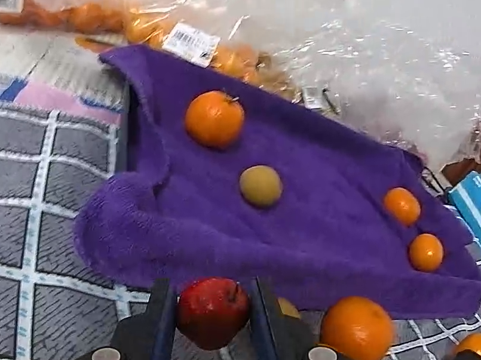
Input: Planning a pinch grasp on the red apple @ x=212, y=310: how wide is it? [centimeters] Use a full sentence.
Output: The width across the red apple @ x=212, y=310 works out to 2.2cm.
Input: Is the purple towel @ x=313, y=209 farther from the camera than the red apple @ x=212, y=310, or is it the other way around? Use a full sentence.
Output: In this photo, of the purple towel @ x=313, y=209 and the red apple @ x=212, y=310, the more distant one is the purple towel.
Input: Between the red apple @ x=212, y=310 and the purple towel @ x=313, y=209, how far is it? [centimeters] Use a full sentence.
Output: As the crow flies, the purple towel @ x=313, y=209 to the red apple @ x=212, y=310 is 18.7cm.
